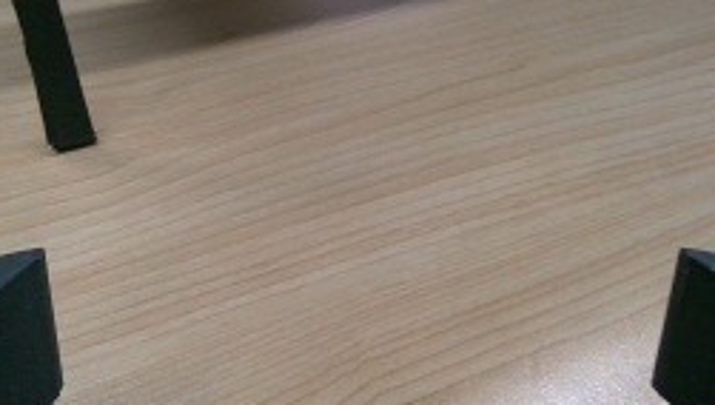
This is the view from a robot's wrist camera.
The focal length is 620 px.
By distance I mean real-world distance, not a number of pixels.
distance between the spot at pixel <408, 392> and the spot at pixel <477, 146>: 13.4 cm
spatial distance the spot at pixel <357, 189> to the spot at pixel <602, 178>: 9.9 cm
camera depth of the spot at pixel <477, 146>: 28.0 cm
the spot at pixel <505, 69> / the spot at pixel <707, 118> distance: 9.7 cm
the spot at pixel <505, 69> vs the spot at pixel <602, 178> farther: the spot at pixel <505, 69>
